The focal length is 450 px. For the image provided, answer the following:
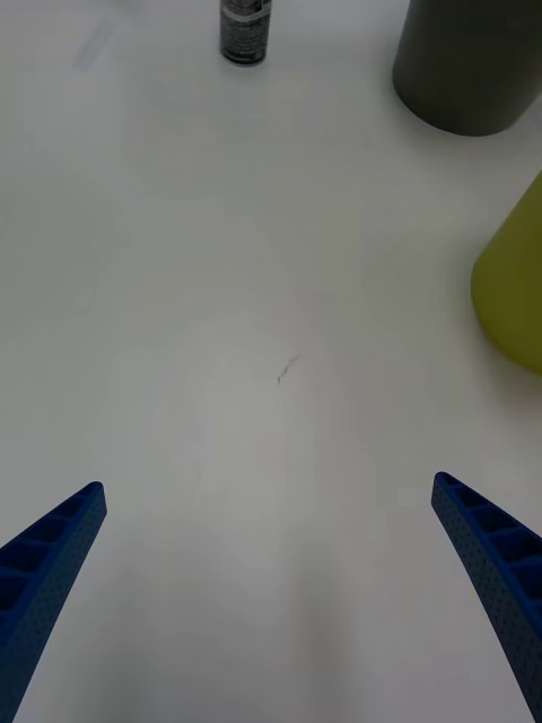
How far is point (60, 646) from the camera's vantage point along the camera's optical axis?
0.263 m

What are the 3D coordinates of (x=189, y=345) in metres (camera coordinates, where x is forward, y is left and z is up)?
(0.350, 0.061, 0.016)

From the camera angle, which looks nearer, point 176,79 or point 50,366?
point 50,366

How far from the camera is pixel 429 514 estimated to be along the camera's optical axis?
325mm

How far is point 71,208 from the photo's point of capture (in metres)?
0.385

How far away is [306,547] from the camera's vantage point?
0.999 ft

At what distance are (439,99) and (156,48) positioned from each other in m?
0.304

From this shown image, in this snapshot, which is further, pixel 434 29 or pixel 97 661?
pixel 434 29

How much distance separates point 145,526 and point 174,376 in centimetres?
10.9

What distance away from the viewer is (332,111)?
0.471 meters

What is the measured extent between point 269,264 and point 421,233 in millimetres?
156

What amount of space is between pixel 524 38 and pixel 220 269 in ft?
1.092

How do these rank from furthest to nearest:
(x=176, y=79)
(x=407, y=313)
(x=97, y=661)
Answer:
1. (x=176, y=79)
2. (x=407, y=313)
3. (x=97, y=661)

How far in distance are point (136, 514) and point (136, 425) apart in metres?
0.062

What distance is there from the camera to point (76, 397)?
1.061ft

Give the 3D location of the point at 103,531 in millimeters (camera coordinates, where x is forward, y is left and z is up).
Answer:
(291, 107, -110)

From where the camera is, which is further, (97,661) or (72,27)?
(72,27)

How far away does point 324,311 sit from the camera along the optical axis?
378 mm

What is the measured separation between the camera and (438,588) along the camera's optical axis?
0.306 m

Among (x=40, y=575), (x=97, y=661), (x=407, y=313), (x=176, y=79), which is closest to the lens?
(x=40, y=575)

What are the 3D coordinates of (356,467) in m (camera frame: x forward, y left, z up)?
(0.330, -0.067, -0.076)

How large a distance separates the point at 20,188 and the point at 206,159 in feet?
0.551

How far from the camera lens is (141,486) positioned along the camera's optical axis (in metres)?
0.305
